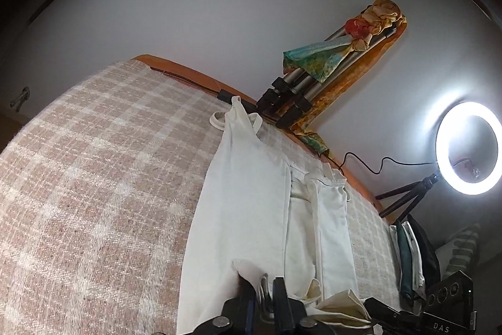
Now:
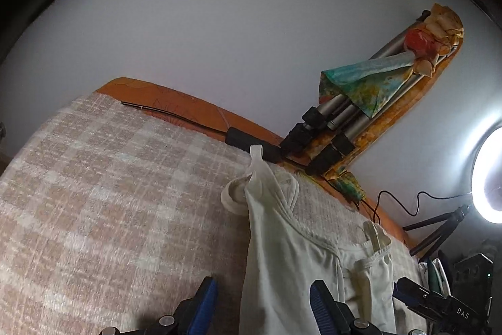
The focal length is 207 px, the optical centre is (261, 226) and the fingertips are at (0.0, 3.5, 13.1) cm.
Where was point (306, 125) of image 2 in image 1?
[275, 90]
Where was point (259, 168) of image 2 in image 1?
[236, 105]
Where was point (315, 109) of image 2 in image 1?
[281, 79]
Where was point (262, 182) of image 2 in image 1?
[236, 111]
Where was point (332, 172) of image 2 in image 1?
[298, 128]
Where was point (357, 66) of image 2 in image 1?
[306, 47]
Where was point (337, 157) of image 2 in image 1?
[299, 114]
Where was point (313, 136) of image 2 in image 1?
[280, 97]
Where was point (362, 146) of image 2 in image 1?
[320, 107]
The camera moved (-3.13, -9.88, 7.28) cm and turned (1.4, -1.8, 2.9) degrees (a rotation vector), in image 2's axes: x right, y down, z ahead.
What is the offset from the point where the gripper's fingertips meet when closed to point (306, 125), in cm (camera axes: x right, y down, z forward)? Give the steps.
In image 1: (275, 90)
Lens distortion: too large to triangulate
Depth by eye ≈ 21.1 cm
Right of the camera ≈ 5.1 cm
Down from the camera ≈ -11.5 cm
From the fingertips = (right, down, depth) - fingertips = (5.1, -11.5, 21.1) - (0.0, 3.5, 13.1) = (5.1, -15.0, 8.0) cm
Is that point where the fingertips would close? no
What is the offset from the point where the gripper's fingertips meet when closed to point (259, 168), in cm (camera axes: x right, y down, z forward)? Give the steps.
In image 1: (236, 105)
Lens distortion: too large to triangulate
Depth by eye ≈ 15.9 cm
Right of the camera ≈ -0.1 cm
Down from the camera ≈ -4.7 cm
From the fingertips = (right, down, depth) - fingertips = (-0.1, -4.7, 15.9) - (0.0, 3.5, 13.1) = (-0.1, -8.2, 2.8) cm
Is that point where the fingertips would close? no
